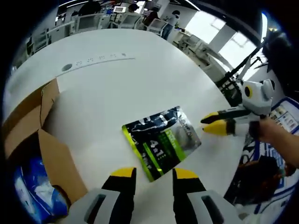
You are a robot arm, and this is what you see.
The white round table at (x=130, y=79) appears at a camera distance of 24.7 centimetres.
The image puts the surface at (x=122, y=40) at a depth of 36.5 centimetres.
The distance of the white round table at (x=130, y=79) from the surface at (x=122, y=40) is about 34.8 centimetres.
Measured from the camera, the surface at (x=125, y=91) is 22.3 centimetres away.
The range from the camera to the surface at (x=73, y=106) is 15.9 centimetres.
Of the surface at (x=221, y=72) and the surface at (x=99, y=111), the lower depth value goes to the surface at (x=99, y=111).
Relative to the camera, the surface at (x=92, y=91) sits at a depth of 18.9 centimetres.
